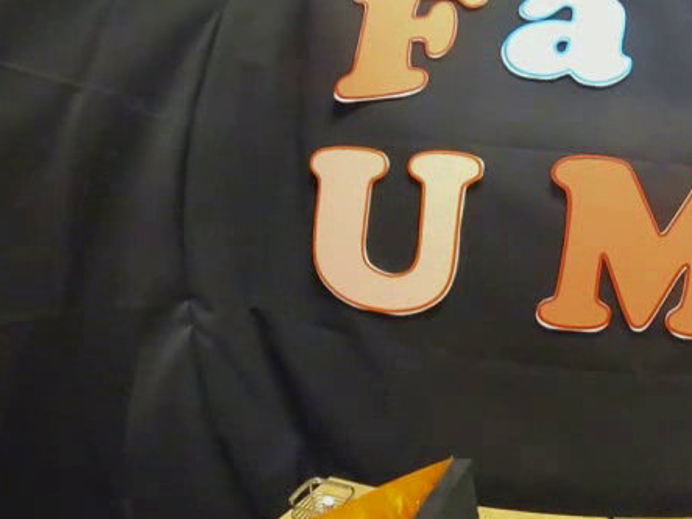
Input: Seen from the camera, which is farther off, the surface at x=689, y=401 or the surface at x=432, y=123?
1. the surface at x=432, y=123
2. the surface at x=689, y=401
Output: 1
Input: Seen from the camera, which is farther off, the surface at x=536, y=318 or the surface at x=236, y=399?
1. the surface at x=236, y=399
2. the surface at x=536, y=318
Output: 1
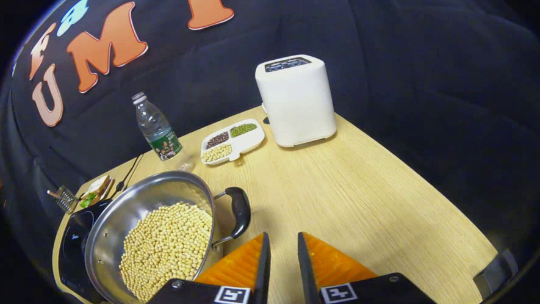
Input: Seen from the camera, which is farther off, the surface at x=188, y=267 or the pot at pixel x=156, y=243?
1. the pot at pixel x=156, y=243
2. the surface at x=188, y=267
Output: 1
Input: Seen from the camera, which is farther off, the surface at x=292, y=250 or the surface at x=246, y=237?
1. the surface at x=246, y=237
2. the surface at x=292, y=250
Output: 1
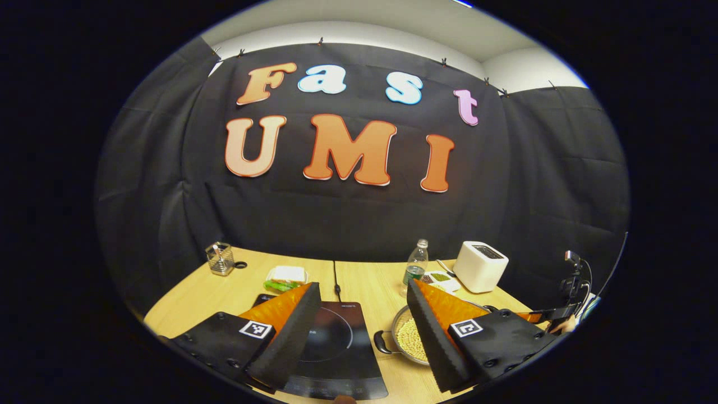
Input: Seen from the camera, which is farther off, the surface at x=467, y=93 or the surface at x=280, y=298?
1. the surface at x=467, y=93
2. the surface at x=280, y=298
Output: 1
